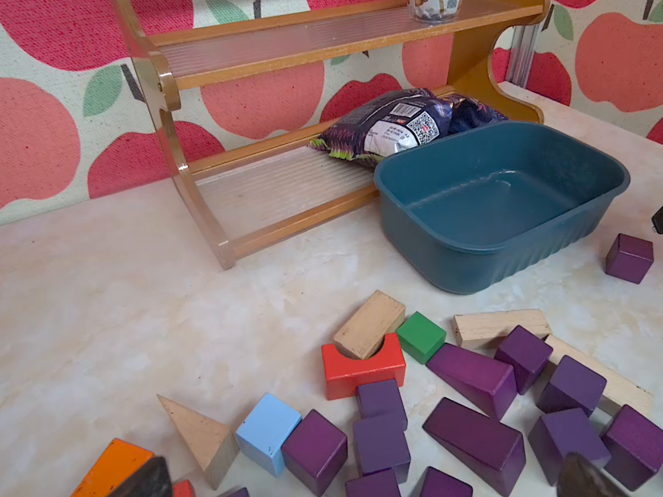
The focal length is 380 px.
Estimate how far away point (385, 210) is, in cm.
37.9
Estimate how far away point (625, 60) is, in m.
0.624
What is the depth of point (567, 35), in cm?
68.4
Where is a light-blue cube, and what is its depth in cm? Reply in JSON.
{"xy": [269, 424], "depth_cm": 23.7}
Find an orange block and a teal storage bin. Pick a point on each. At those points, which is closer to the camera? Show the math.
Orange block: pixel (349, 372), depth ≈ 26.6 cm
Teal storage bin: pixel (489, 197), depth ≈ 45.4 cm
Comparison: 26.6 < 45.4
Answer: orange block
